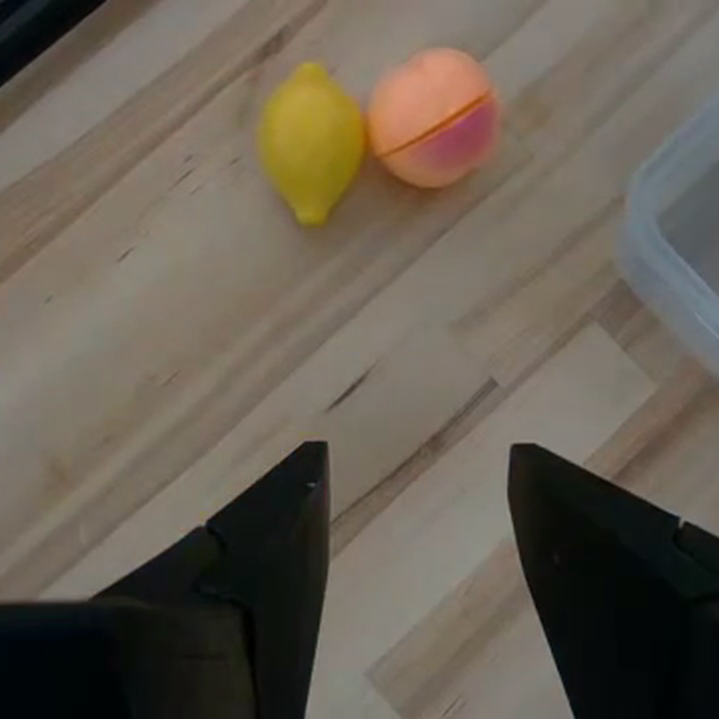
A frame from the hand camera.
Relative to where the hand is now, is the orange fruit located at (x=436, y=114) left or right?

That's right.

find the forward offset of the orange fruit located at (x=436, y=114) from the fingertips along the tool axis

Close to 16 centimetres.

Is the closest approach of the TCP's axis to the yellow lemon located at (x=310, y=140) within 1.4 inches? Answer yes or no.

no

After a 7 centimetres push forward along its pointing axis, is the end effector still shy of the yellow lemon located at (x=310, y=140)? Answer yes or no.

yes

